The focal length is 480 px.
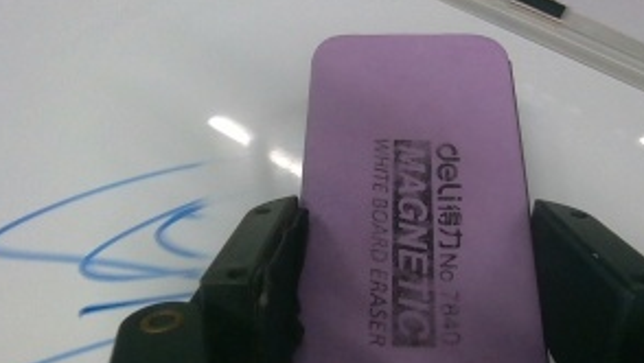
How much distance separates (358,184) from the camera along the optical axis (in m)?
0.09

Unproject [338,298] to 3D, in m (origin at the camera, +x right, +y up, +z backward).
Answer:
(0.003, -0.021, -0.086)

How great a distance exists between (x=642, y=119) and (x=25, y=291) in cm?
18.3

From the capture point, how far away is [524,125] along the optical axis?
0.14 metres

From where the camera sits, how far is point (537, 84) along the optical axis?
0.15 m

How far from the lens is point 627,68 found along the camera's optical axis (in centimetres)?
14.8

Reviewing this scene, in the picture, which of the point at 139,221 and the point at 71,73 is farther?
the point at 71,73

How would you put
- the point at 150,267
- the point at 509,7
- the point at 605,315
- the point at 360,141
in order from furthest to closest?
the point at 509,7, the point at 150,267, the point at 360,141, the point at 605,315

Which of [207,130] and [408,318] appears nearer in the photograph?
[408,318]

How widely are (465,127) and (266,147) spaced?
0.217ft

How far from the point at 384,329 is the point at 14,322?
3.91 inches

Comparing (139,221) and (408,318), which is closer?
(408,318)

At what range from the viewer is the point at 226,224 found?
134 mm

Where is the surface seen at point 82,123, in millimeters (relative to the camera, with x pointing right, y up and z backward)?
(-72, 17, -152)

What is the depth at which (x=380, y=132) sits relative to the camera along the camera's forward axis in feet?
0.32

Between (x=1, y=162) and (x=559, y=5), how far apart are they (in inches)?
7.21

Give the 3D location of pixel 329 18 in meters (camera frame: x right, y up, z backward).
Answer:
(0.003, 0.055, -0.165)

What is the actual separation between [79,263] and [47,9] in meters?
0.10

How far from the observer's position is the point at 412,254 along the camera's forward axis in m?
0.09

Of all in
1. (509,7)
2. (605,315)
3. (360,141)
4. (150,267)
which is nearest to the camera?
(605,315)

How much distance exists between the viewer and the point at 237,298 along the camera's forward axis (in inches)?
2.65

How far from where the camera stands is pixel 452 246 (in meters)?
0.09

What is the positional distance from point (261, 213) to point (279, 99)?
6.8 centimetres
